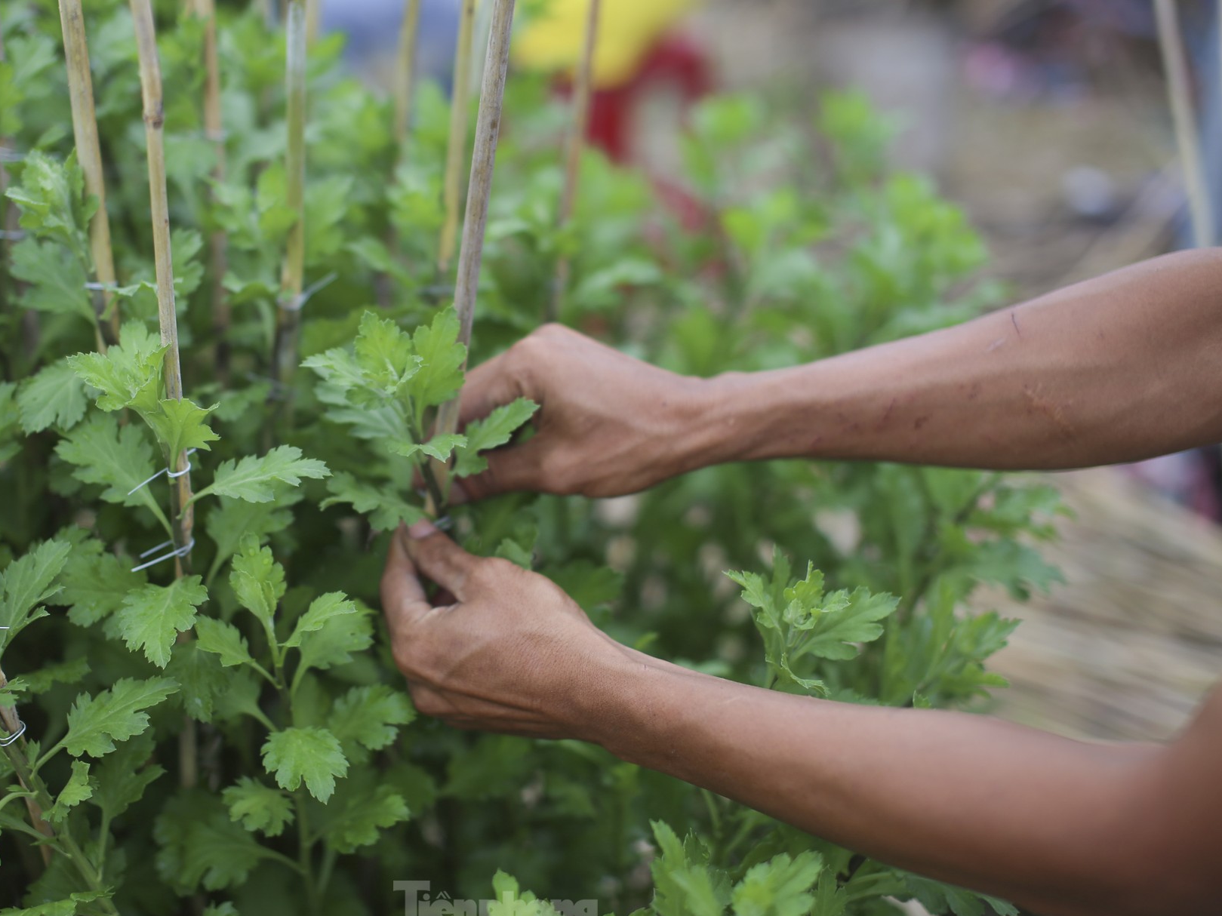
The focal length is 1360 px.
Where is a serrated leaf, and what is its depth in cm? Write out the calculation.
Pixel: (263, 475)
Opposite edges: (198, 493), (322, 463)
Span in the image = √((322 - 198)² + (493 - 463)²) = 128 px
True span ≈ 6.0 cm
Distance from the camera = focal length × true span / span in the image = 1360 × 6.0 / 128 = 63.8 cm
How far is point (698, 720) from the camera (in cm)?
61.4
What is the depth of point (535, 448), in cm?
74.2
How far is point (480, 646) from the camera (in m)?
0.66
